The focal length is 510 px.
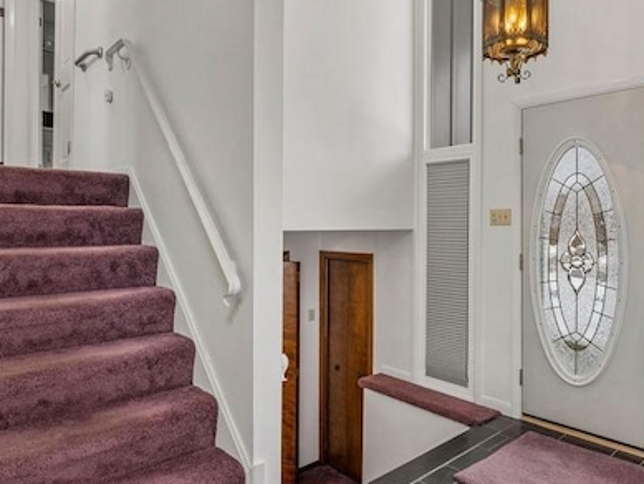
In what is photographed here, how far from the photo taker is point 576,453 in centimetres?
274

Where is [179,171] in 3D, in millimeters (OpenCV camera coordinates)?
(-625, -318, 2360)

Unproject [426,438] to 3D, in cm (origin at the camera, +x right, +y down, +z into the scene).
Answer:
(77, 143, 367)

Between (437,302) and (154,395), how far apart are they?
2.25 meters

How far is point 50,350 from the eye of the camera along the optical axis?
2104 millimetres

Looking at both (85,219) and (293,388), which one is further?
(293,388)

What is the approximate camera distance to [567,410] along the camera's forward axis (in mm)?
3049

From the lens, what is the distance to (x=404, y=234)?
156 inches

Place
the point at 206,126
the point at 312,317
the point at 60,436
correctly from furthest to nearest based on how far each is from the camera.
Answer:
the point at 312,317
the point at 206,126
the point at 60,436

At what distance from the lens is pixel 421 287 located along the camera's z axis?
3.87 metres

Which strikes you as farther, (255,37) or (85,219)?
(85,219)

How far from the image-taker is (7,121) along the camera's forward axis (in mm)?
5155

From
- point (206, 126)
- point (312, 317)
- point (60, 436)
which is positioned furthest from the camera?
point (312, 317)

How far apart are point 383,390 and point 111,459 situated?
2.47m

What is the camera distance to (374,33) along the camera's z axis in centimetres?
350

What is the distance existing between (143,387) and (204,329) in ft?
1.03

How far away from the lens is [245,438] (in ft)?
6.47

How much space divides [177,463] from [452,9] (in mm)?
3495

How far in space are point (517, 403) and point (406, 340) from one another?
3.29 ft

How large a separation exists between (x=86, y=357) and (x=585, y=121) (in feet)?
9.38

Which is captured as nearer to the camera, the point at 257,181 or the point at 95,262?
the point at 257,181

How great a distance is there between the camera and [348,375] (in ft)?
15.1

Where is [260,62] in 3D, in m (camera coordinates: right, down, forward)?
(-0.22, -0.68, 1.94)
